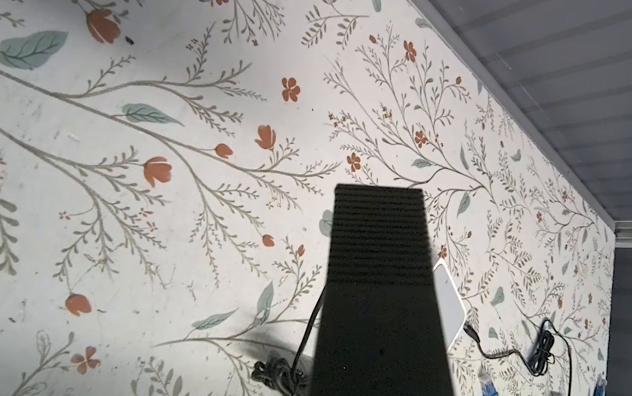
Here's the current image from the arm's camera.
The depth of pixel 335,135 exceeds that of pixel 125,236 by 94mm.
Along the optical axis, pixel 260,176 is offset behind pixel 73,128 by 64mm.
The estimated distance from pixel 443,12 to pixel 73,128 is 385mm.
